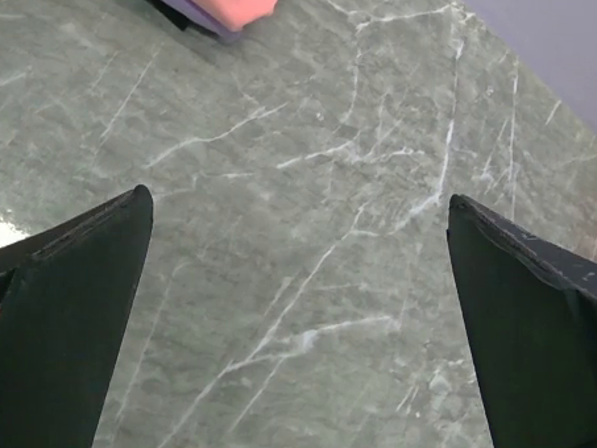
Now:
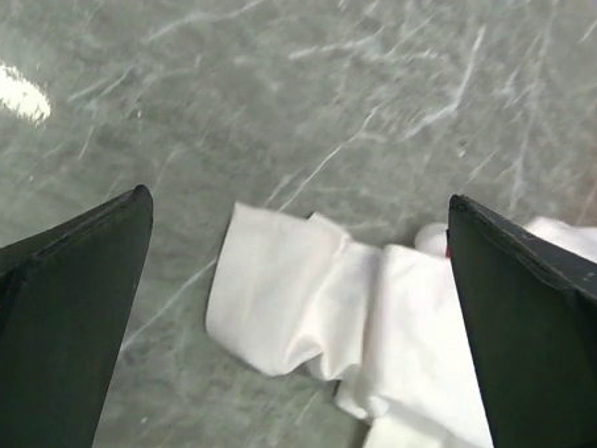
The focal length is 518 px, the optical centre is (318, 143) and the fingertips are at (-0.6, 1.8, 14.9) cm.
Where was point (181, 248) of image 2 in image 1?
[192, 359]
